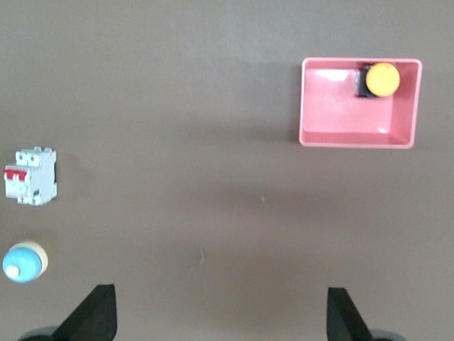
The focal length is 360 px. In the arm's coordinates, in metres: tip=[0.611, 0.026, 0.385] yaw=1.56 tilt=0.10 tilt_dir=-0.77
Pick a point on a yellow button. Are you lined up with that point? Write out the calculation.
Yellow button: at (381, 75)
Spot straight below the gripper: (257, 156)
Offset right in the image ≈ 0.159 m
Offset up in the image ≈ 0.112 m
Image right, in the arm's axes = (cos(yaw), sin(yaw)) = (cos(1.56), sin(1.56)) = (0.011, 1.000)
Image up, in the arm's axes = (-sin(yaw), cos(yaw)) = (-1.000, 0.011)
Move = offset right * image right + offset up * image up = 0.159 * (0.011, 1.000) + 0.112 * (-1.000, 0.011) = (-0.110, 0.160) m
Target = tip + move = (0.611, 0.026) + (-0.110, 0.160) = (0.501, 0.186) m
Distance to move = sqrt((-0.110)^2 + 0.160^2) = 0.194 m
Lined up (within 0.02 m)? 0.194 >= 0.02, so no
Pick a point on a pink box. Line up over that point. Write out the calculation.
Pink box: at (336, 117)
Spot straight below the gripper: (257, 156)
Offset right in the image ≈ 0.113 m
Offset up in the image ≈ 0.057 m
Image right, in the arm's axes = (cos(yaw), sin(yaw)) = (cos(1.56), sin(1.56)) = (0.011, 1.000)
Image up, in the arm's axes = (-sin(yaw), cos(yaw)) = (-1.000, 0.011)
Move = offset right * image right + offset up * image up = 0.113 * (0.011, 1.000) + 0.057 * (-1.000, 0.011) = (-0.056, 0.114) m
Target = tip + move = (0.611, 0.026) + (-0.056, 0.114) = (0.555, 0.140) m
Distance to move = sqrt((-0.056)^2 + 0.114^2) = 0.127 m
Lined up before the move (within 0.02 m)? 0.127 >= 0.02, so no
